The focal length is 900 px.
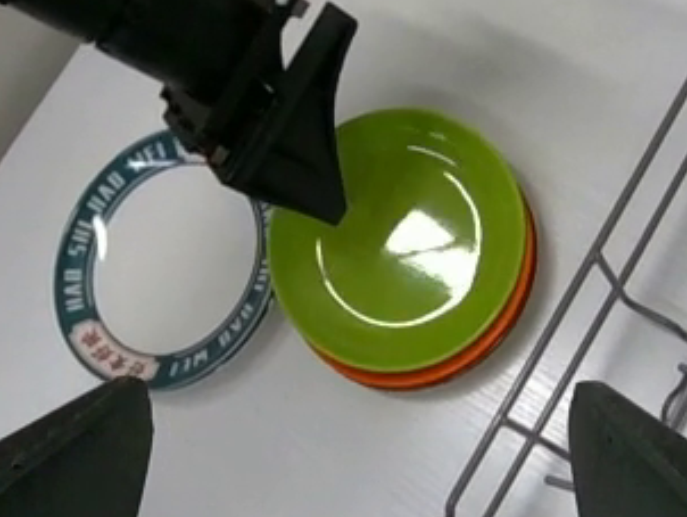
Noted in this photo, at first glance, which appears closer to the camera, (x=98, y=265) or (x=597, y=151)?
(x=597, y=151)

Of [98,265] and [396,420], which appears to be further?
[98,265]

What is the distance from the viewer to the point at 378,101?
578mm

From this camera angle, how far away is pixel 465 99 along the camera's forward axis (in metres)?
0.55

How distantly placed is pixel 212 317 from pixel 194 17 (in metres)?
0.23

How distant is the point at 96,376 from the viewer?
614mm

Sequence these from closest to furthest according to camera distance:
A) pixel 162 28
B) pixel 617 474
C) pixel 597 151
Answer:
1. pixel 617 474
2. pixel 162 28
3. pixel 597 151

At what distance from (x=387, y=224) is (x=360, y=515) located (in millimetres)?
166

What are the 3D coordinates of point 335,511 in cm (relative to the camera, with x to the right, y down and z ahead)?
(-0.4, 14.4, 50.6)

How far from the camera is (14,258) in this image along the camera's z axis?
2.239ft

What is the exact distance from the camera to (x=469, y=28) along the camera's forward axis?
564 mm

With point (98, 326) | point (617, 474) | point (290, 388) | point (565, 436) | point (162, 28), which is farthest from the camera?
point (98, 326)

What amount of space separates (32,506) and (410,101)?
0.49 meters

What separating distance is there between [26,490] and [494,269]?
0.40 meters

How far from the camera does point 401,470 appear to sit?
495mm

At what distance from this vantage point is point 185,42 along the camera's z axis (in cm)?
40.9

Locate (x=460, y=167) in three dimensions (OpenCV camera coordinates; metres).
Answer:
(0.067, -0.052, 0.508)

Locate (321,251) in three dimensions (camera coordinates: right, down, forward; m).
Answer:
(-0.012, -0.004, 0.530)

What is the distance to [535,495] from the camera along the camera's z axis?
18.04 inches

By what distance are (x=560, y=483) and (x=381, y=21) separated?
12.65 inches

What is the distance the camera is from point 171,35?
40.5 centimetres

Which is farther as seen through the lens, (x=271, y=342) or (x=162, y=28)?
(x=271, y=342)

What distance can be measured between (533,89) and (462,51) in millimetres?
57
